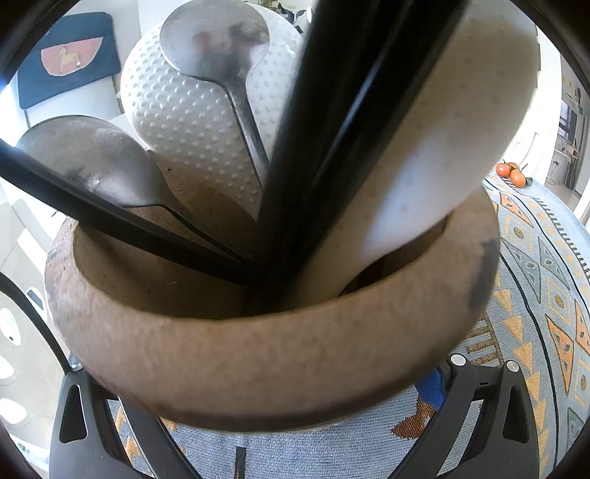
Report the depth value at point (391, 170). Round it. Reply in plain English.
The depth of point (391, 170) is 5cm.

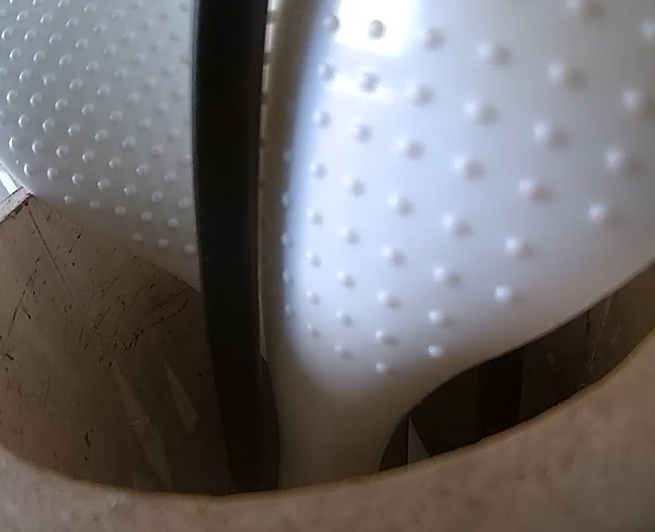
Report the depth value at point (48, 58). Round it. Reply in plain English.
The depth of point (48, 58) is 7cm.

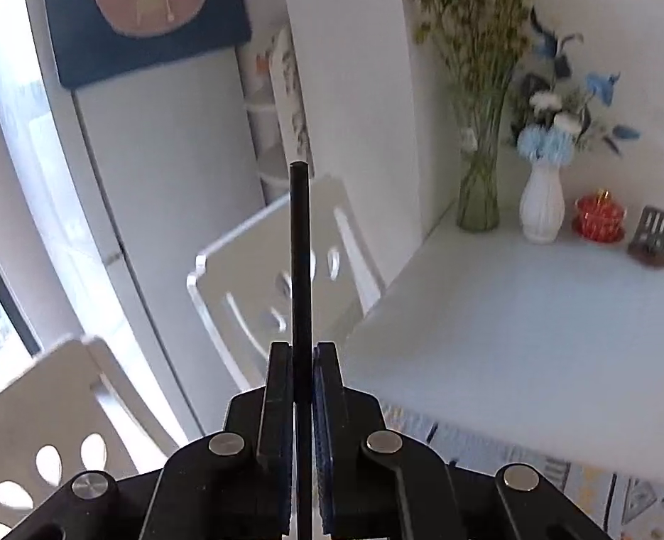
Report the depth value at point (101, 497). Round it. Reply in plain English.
The depth of point (101, 497) is 6cm.

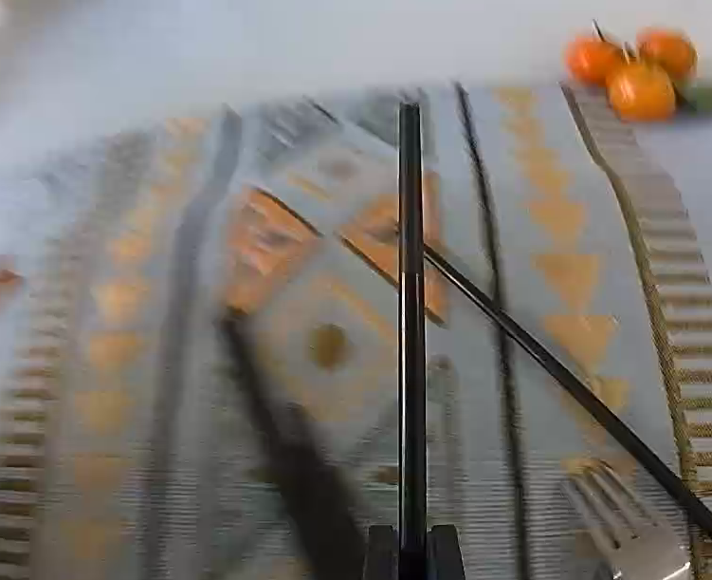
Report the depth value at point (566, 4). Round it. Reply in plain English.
The depth of point (566, 4) is 37cm.

